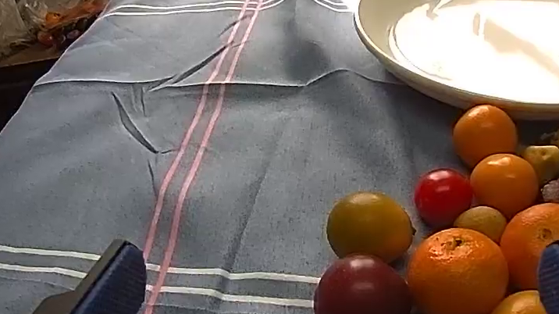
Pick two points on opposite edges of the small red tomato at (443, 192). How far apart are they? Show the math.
Physical span ~ 3.1 cm
Endpoints: (419, 215), (464, 174)
Apparent span = sqrt((464 - 419)**2 + (215 - 174)**2) = 61 px
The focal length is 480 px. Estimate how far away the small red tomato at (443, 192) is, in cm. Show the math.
Depth = focal length * physical span / apparent span = 480 * 3.1 / 61 = 24.4 cm
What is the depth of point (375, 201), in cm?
22.6
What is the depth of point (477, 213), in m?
0.23
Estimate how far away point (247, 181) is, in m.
0.29
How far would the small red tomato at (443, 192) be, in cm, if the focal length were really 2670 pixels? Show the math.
Depth = focal length * physical span / apparent span = 2670 * 3.1 / 61 = 135.7 cm
